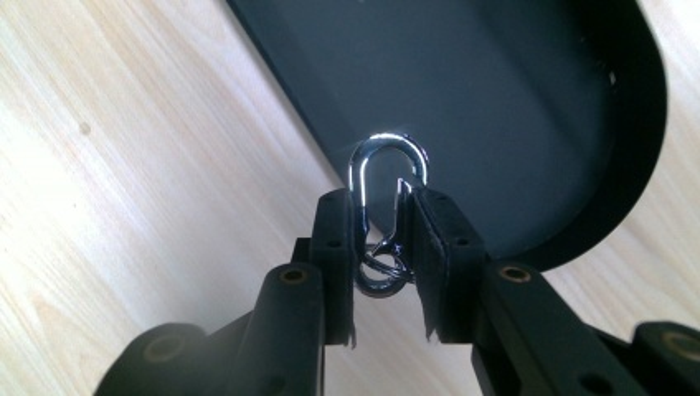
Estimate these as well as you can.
Input: How far is it from pixel x=85, y=116 over to pixel x=335, y=55? (in inches) Digits only.
Output: 5.4
Input: Range to pixel x=38, y=294? (in inches) Digits only.
Output: 7.6
Input: What's the as-the-crow-flies distance from pixel x=38, y=294 to pixel x=108, y=108? (in inches) Digits only.
Output: 4.3
Input: Find the real distance, not the image one, between pixel x=114, y=108 and pixel x=172, y=273. (in inches) Digits only.
Output: 3.7
Input: Report the depth value at pixel x=519, y=226. (in inches) Digits only.
Output: 7.8
Input: How far from the camera would you say pixel x=172, y=273 is? (in inches) Digits only.
Output: 7.7
